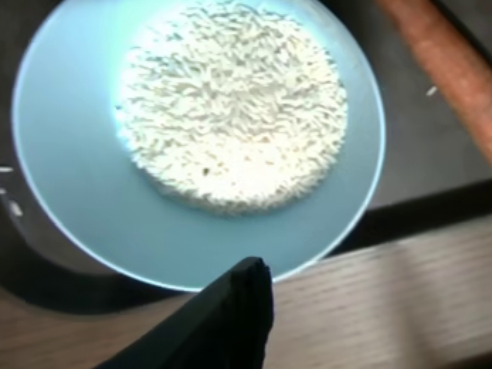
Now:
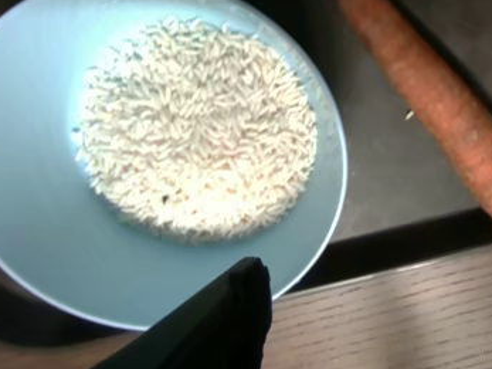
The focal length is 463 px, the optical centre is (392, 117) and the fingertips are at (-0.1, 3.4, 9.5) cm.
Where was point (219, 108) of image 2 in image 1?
[257, 85]
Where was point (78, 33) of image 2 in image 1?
[124, 16]
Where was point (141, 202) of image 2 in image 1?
[182, 175]
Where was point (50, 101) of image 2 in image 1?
[97, 81]
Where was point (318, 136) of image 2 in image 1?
[348, 112]
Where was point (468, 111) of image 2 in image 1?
[490, 87]
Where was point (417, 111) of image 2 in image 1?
[441, 87]
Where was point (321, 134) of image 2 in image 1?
[351, 109]
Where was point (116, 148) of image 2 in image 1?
[159, 124]
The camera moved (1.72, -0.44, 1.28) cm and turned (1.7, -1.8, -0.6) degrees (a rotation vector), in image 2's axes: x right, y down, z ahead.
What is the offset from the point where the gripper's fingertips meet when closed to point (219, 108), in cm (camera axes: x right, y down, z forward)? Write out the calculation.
Match in image 1: (257, 85)
Lens distortion: small
Corrected for the turn = (257, 85) rotated by (-1.7, 1.8, 0.6) degrees = (273, 98)
Disparity in x = 273 - 219 = 54 px
Pixels from centre = 273 - 392 = -119 px
Depth = (focal length * move right - pixels from centre * move ahead) / disparity = (463 * 1.72 - (-119) * 1.28) / 54 = (796.36 - (-152.32)) / 54 = 948.68 / 54 = 17.6 cm
Right of the camera = (x - centre x) * depth / focal length = (219 - 392) * 17.6 / 463 = -6.6 cm
Down from the camera = (y - centre y) * depth / focal length = (108 - 117) * 17.6 / 463 = -0.3 cm
Offset = (right, down, depth) - fingertips = (-6.6, -0.3, 17.6) - (-0.1, 3.4, 9.5) = (-6.5, -3.7, 8.1) cm
Is that point where the fingertips would close? no
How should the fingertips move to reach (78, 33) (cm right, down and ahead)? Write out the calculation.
Match in image 1: (124, 16)
Lens distortion: small
Corrected for the turn = (124, 16) rotated by (-1.7, 1.8, 0.6) degrees = (146, 29)
Disparity in x = 146 - 78 = 68 px
Pixels from centre = 146 - 392 = -246 px
Depth = (focal length * move right - pixels from centre * move ahead) / disparity = (463 * 1.72 - (-246) * 1.28) / 68 = (796.36 - (-314.88)) / 68 = 1111.24 / 68 = 16.3 cm
Right of the camera: about -11.2 cm
Down from the camera: about -3.0 cm
Offset = (right, down, depth) - fingertips = (-11.2, -3.0, 16.3) - (-0.1, 3.4, 9.5) = (-11.1, -6.4, 6.8) cm
Is that point where the fingertips would close? no
